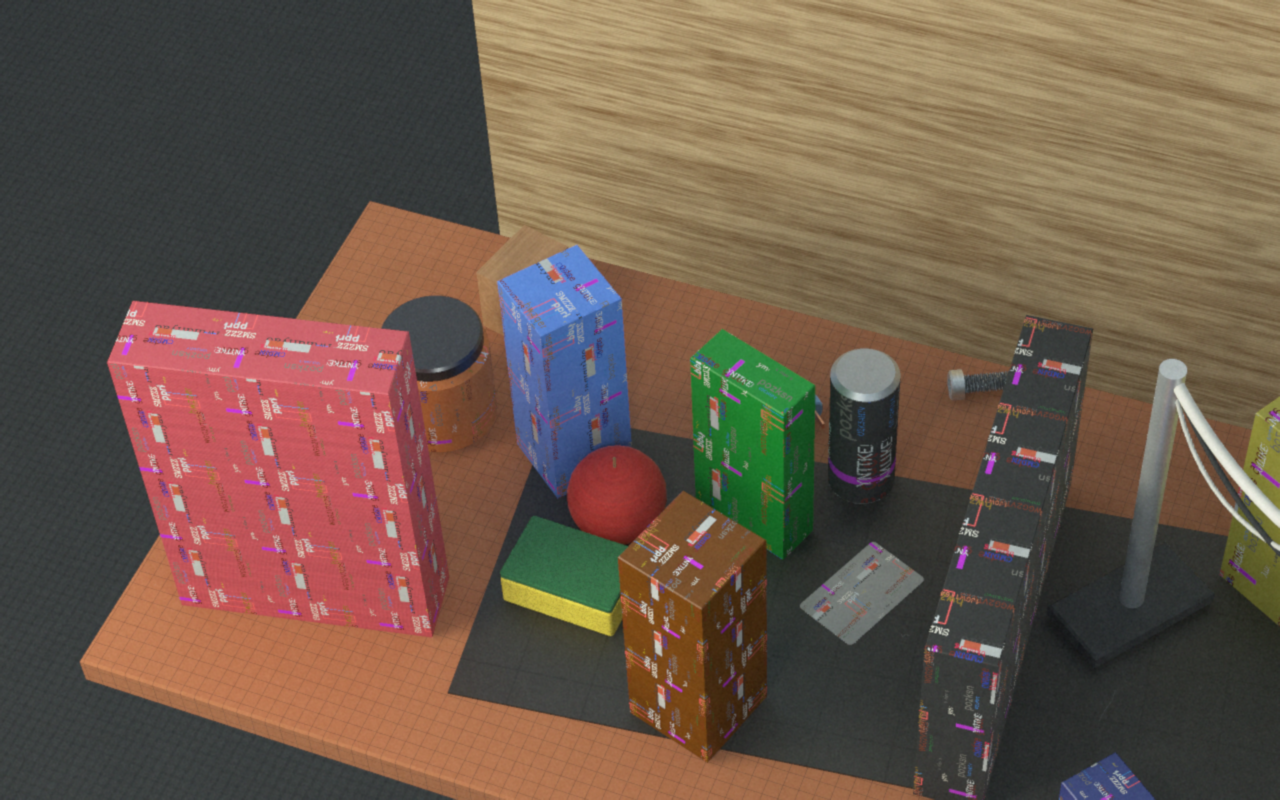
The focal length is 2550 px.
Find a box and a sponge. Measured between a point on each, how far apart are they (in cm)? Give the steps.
Box: pixel (285, 465), depth ≈ 182.2 cm
Sponge: pixel (565, 575), depth ≈ 194.4 cm
Difference across the image ≈ 21.5 cm
Depth difference = 194.4 - 182.2 = 12.2 cm
Total distance = sqrt(difference across the image^2 + depth difference^2) = sqrt(21.5^2 + 12.2^2) = 24.7 cm
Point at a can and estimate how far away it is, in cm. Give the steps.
Location: (863, 425)
Edge pixels: (829, 425), (897, 427)
Apparent size = sqrt((897 - 829)^2 + (427 - 425)^2) = 68 px
Physical size ≈ 5.3 cm
Depth = focal length * physical size / apparent size = 2550 * 5.3 / 68 = 198.8 cm
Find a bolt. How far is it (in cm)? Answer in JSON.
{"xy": [973, 383], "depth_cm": 207.9}
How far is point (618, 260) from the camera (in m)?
2.605
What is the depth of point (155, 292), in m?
3.262
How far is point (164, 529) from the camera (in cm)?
191.2
